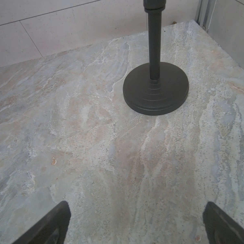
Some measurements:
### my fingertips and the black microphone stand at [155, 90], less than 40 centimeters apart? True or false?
true

